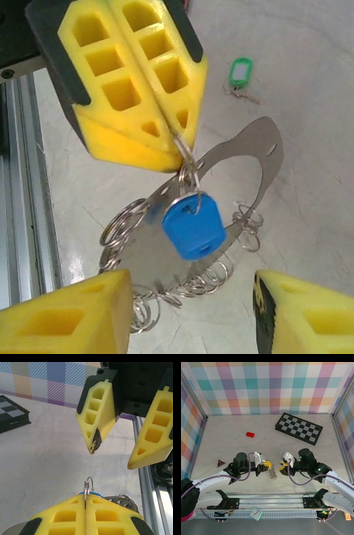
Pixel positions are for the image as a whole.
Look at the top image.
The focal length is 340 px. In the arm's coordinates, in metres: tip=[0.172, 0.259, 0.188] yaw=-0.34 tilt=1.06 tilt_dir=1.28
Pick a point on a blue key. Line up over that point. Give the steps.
Blue key: pixel (194, 225)
Where the gripper would land: (213, 351)
Offset right in the picture: about 0.000 m
Offset up in the picture: about 0.025 m
Picture right, in the arm's axes = (cos(yaw), sin(yaw)) = (cos(-0.34), sin(-0.34)) = (0.943, -0.333)
Picture up, in the arm's axes = (-sin(yaw), cos(yaw)) = (0.333, 0.943)
Move = offset right * picture right + offset up * picture up = 0.000 * (0.943, -0.333) + 0.025 * (0.333, 0.943) = (0.008, 0.024) m
Target = tip + move = (0.172, 0.259) + (0.008, 0.024) = (0.180, 0.283) m
Length of the move = sqrt(0.008^2 + 0.024^2) = 0.025 m
Lined up to begin with (within 0.02 m)? 0.025 >= 0.02, so no
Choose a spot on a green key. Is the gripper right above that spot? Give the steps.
Green key: pixel (240, 72)
Where the gripper would land: (213, 351)
Offset right in the picture: about 0.044 m
Offset up in the picture: about 0.277 m
Picture right, in the arm's axes = (cos(yaw), sin(yaw)) = (cos(-0.34), sin(-0.34)) = (0.943, -0.333)
Picture up, in the arm's axes = (-sin(yaw), cos(yaw)) = (0.333, 0.943)
Move = offset right * picture right + offset up * picture up = 0.044 * (0.943, -0.333) + 0.277 * (0.333, 0.943) = (0.134, 0.247) m
Target = tip + move = (0.172, 0.259) + (0.134, 0.247) = (0.306, 0.506) m
Length of the move = sqrt(0.134^2 + 0.247^2) = 0.281 m
Lined up (within 0.02 m)? 0.281 >= 0.02, so no
